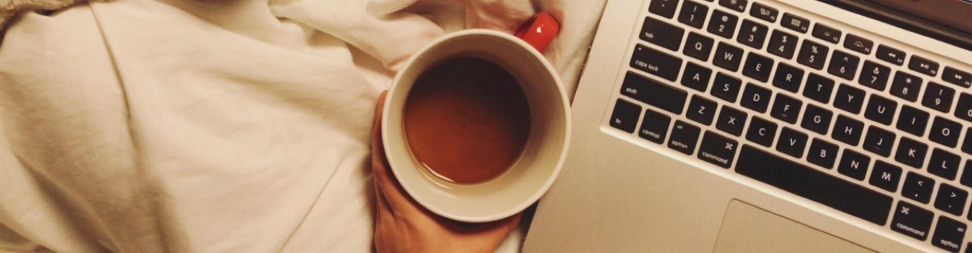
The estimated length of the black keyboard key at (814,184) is 7.9 centimeters.
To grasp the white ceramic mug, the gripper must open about 9.8 centimeters.
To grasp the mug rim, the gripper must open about 9.2 centimeters.
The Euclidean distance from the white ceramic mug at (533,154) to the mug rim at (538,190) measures 4.5 centimeters.
